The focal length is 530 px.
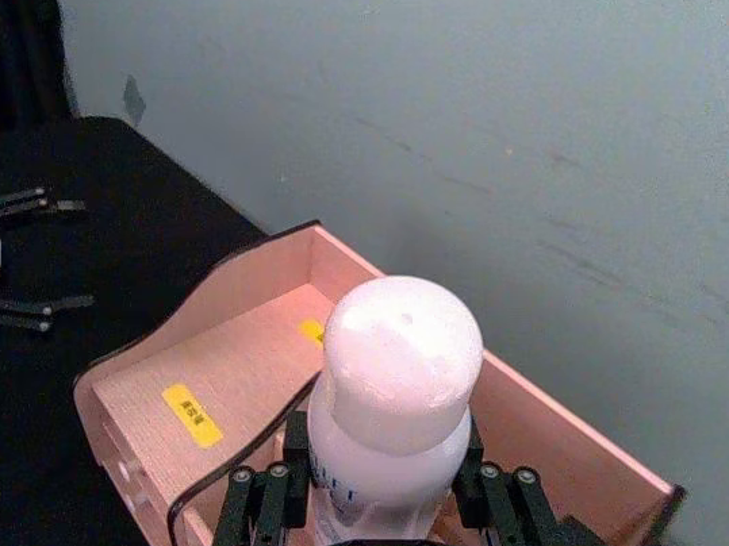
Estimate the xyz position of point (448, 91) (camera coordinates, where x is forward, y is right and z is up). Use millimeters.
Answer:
(372, 59, 128)

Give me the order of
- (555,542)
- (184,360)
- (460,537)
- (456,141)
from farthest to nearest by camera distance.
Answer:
(456,141) > (184,360) > (460,537) > (555,542)

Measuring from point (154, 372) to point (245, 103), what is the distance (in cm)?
32.6

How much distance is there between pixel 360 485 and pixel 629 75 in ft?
0.87

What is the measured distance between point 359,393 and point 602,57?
26.8cm

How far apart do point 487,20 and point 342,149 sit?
0.584ft

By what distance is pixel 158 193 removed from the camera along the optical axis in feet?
2.12

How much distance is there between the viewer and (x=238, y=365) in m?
0.35

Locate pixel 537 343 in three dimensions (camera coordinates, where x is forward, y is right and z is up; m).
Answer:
(0.403, 0.130, -0.053)

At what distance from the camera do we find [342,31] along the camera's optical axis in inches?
16.53

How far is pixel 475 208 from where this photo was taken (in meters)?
0.40

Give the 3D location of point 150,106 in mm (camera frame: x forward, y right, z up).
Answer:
(715, -292, 228)

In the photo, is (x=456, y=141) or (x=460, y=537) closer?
(x=460, y=537)

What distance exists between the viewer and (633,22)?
0.28 meters

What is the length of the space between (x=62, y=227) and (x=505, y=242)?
46.9cm

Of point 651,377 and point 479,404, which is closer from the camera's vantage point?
point 479,404

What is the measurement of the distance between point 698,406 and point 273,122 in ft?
1.41

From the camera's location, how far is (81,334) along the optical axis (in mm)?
456

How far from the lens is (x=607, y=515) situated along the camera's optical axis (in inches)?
11.15

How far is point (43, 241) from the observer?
1.797 ft

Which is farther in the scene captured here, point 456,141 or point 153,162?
point 153,162

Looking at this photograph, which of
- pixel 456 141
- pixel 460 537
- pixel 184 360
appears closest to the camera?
pixel 460 537

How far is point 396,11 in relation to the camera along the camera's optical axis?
0.38 metres
